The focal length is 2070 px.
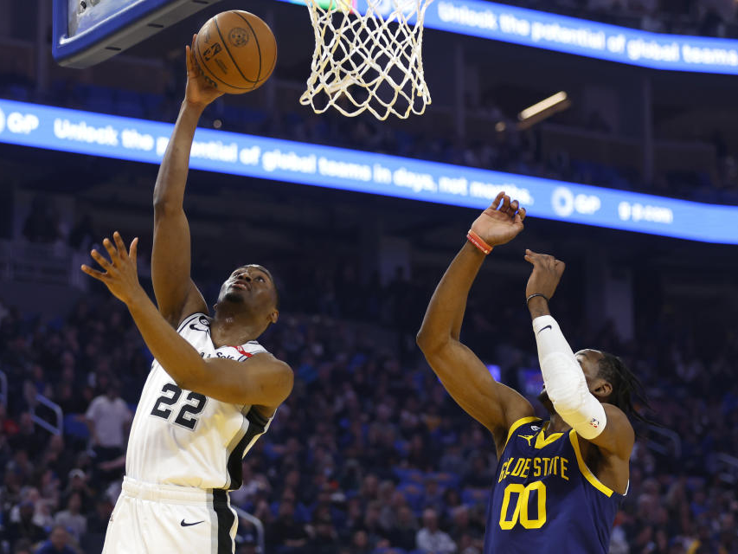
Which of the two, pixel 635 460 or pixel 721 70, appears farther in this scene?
pixel 721 70

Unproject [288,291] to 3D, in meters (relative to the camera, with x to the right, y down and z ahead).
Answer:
(-1.19, 0.21, 30.72)

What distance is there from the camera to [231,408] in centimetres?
636

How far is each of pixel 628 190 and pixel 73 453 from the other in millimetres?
16454

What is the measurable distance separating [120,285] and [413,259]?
32.4 metres

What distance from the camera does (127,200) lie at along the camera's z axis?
109 feet

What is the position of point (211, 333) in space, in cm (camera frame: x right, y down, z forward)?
(-51, 18, 672)

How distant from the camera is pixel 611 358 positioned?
22.5ft

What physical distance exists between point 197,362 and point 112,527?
2.89 ft

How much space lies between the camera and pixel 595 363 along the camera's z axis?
6800 mm

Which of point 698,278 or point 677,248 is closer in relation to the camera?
point 677,248

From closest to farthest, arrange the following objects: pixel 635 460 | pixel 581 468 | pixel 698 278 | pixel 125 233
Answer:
1. pixel 581 468
2. pixel 635 460
3. pixel 125 233
4. pixel 698 278

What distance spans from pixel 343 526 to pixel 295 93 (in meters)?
15.7

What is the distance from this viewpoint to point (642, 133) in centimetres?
3832

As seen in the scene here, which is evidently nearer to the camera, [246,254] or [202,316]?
[202,316]

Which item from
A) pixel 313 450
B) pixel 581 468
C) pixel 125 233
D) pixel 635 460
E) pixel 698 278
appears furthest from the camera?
pixel 698 278

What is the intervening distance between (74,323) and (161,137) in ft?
11.7

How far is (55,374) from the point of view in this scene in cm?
2146

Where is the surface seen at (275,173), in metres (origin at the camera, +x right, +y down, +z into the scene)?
(-1.27, -1.40, 28.07)

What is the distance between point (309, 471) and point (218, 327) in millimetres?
14533

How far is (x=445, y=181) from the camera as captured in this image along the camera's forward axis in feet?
99.2

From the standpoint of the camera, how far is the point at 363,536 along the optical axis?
1890cm

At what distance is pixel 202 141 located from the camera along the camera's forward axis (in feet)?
88.7
